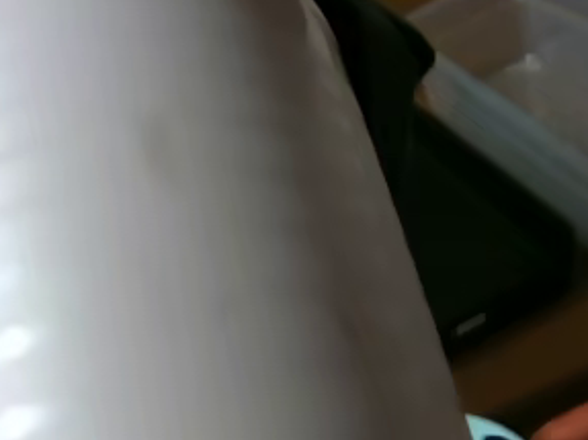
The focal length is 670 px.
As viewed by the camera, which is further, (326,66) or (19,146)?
(326,66)

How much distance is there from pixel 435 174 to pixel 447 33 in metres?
0.149

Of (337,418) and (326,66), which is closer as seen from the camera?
(337,418)

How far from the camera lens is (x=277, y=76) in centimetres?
7.6

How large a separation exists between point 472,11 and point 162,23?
641 mm

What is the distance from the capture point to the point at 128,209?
0.061m

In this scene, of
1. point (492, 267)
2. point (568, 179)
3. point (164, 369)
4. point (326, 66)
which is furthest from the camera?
point (492, 267)

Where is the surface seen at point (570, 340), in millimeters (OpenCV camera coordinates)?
(181, 81, 459)

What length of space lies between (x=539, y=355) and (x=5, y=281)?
1.471 ft

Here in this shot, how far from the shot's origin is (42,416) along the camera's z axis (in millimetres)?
57

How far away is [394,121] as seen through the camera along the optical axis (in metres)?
0.135

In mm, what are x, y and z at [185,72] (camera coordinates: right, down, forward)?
(-12, -16, 70)

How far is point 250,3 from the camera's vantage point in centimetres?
8.0

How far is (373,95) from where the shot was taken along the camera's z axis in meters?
0.133

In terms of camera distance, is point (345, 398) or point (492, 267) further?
point (492, 267)

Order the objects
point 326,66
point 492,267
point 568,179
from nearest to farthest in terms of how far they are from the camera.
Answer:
point 326,66 → point 568,179 → point 492,267

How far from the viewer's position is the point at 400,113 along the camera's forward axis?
13.9 centimetres

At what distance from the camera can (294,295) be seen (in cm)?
6.2

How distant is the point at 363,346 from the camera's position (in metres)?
0.064

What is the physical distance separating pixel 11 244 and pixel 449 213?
539 millimetres

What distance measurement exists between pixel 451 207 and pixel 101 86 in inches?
21.15

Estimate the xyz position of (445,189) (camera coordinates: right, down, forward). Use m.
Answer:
(0.129, -0.026, 0.600)

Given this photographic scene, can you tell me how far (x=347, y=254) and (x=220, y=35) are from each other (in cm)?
2.8
